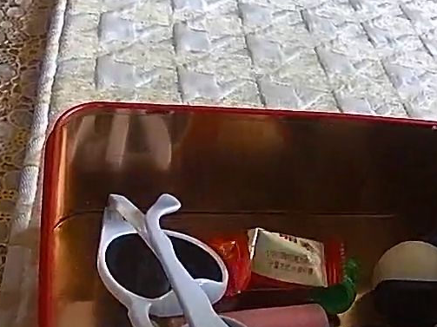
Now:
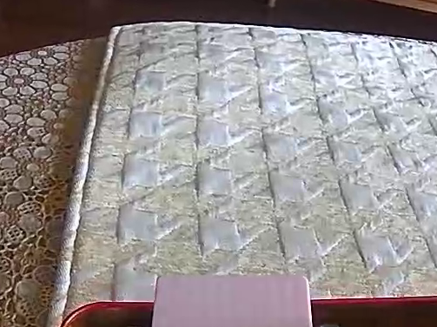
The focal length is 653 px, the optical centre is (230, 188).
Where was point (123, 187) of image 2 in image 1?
[100, 41]
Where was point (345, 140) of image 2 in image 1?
[319, 15]
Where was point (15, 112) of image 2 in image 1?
out of view
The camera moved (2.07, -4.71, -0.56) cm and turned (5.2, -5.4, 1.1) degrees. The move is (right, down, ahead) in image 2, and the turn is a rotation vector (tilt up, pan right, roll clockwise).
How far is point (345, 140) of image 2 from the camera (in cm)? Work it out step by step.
In image 1: (319, 15)
Lens distortion: too large to triangulate
Depth ≈ 43.0 cm
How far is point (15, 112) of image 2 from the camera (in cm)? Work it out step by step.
In image 1: out of view, so can't triangulate
Depth ≈ 42.0 cm
